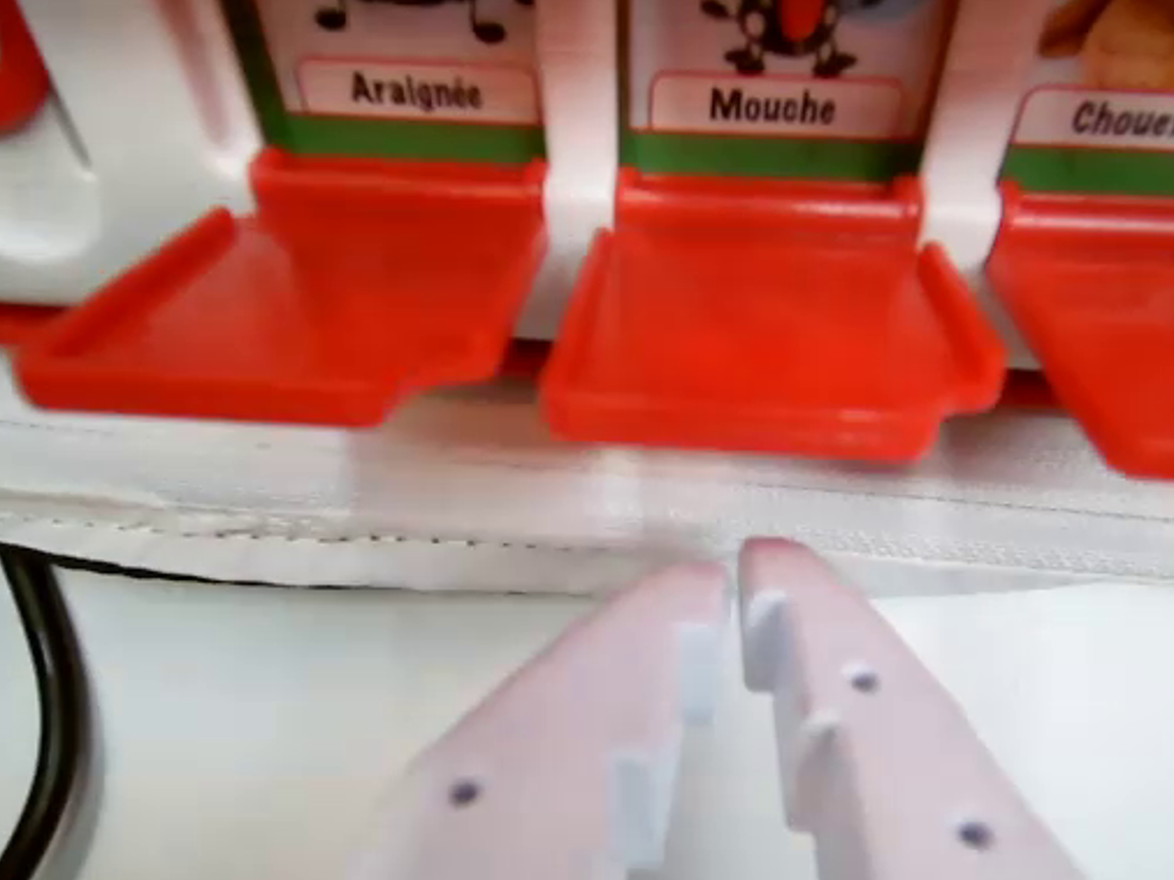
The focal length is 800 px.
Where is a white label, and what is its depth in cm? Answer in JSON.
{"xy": [692, 103], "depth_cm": 7.0}
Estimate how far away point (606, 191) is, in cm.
7.1
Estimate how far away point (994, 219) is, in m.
0.068
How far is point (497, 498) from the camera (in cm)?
9.4
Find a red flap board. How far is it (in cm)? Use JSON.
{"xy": [769, 316], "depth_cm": 5.9}
